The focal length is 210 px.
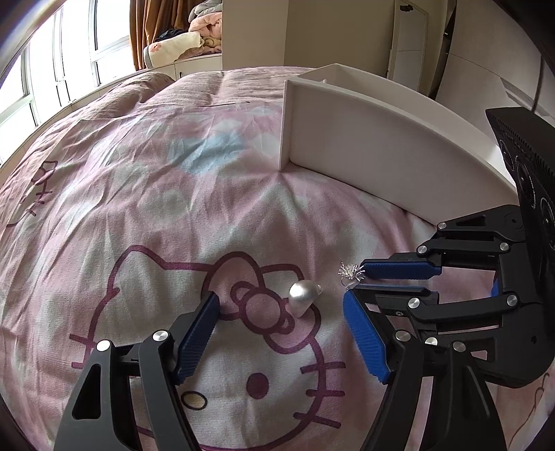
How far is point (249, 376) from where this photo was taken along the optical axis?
0.327 ft

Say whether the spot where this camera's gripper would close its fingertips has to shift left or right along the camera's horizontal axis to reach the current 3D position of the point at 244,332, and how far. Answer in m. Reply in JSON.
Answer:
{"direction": "left", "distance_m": 0.020}

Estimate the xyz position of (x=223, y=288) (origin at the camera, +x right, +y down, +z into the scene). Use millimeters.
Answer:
(-34, 30, 125)

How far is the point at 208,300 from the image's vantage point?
104mm

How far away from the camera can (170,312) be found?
0.105 m

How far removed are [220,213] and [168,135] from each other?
154 millimetres

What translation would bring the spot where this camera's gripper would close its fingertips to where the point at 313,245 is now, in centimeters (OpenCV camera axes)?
(2.5, -3.1, 3.0)

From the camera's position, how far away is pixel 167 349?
6.5 cm

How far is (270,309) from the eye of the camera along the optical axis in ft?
0.417

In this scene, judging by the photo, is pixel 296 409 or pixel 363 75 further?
pixel 363 75

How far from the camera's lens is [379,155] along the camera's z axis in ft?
0.548

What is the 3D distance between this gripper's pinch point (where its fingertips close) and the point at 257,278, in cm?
1.8

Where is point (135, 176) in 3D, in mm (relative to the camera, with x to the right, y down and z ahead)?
(-138, -60, 164)

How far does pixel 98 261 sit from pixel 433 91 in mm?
2312

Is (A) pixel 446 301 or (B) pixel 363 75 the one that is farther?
(B) pixel 363 75

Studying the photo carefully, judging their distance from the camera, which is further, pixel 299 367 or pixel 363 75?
pixel 363 75

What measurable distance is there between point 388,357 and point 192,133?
0.285 m

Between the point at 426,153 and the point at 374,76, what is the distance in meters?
0.176

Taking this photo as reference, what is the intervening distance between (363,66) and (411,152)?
1605mm

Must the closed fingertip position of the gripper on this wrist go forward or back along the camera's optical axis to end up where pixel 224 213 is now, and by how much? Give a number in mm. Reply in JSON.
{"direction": "forward", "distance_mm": 27}

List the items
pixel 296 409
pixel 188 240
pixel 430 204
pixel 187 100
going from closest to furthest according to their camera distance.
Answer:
1. pixel 296 409
2. pixel 188 240
3. pixel 430 204
4. pixel 187 100

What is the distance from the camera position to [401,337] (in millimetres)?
69

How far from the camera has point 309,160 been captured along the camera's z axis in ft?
0.696

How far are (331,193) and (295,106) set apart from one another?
0.289 ft

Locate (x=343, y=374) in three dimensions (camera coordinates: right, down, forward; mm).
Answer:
(39, 82, 107)

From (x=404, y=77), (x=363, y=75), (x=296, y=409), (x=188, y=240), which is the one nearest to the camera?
(x=296, y=409)

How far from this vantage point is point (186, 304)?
0.366ft
